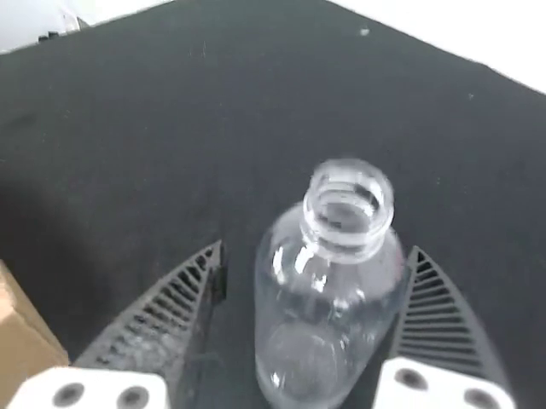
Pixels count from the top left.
Depth to pixel (41, 137), please. Reply in plain English.
=> The depth is 27.6cm.
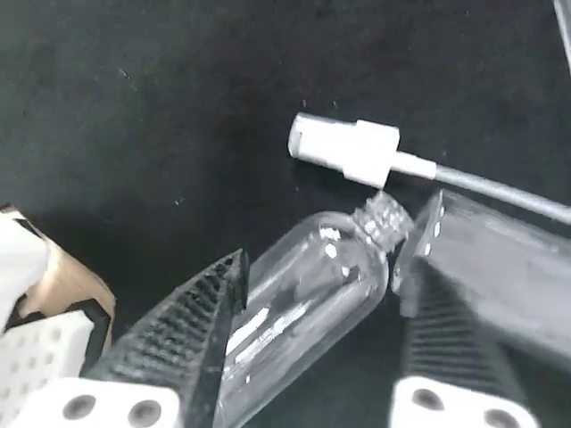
Depth to pixel (190, 308), please. Reply in plain English.
=> The depth is 10.4cm.
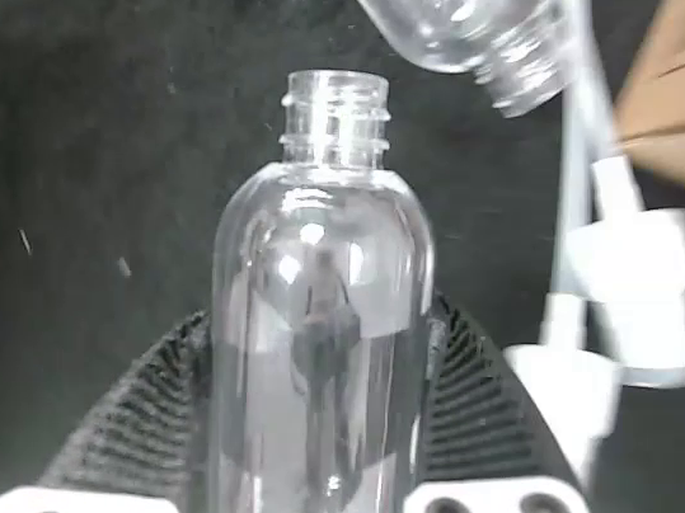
Depth to pixel (187, 165), please. Reply in plain English.
=> The depth is 15.4cm.
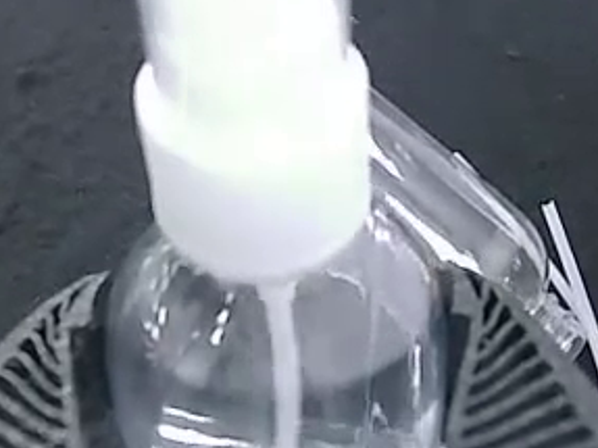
Depth to pixel (594, 338), please. Reply in plain English.
=> The depth is 24.7cm.
